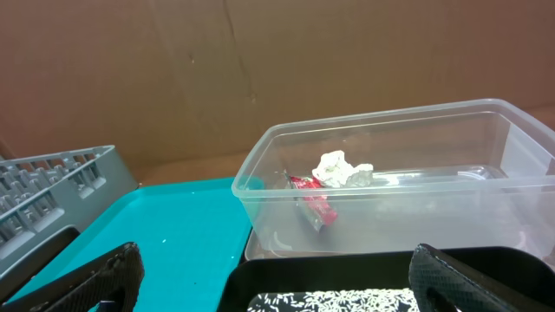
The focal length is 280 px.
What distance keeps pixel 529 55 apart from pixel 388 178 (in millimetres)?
358

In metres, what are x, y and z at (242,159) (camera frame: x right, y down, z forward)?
(-0.072, 0.011, 0.624)

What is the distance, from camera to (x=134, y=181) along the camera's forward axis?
0.620 m

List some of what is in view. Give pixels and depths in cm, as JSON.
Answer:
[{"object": "tub", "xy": [486, 147], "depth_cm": 37.2}]

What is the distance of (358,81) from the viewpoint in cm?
55.8

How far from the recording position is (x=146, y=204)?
530 millimetres

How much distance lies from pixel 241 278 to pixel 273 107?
0.396 metres

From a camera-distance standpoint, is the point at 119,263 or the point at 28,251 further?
the point at 28,251

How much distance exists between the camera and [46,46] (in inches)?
24.23

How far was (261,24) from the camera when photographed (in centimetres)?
53.2

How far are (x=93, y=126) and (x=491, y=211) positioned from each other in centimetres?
79.8

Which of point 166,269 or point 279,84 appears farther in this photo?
point 279,84

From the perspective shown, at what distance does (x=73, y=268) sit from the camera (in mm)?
410

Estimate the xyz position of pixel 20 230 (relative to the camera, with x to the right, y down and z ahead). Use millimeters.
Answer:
(-373, 112, 409)

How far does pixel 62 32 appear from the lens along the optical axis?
59.5 cm

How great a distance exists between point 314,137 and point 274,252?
0.595ft

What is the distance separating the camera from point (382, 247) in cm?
29.6

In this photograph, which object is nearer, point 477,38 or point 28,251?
point 28,251
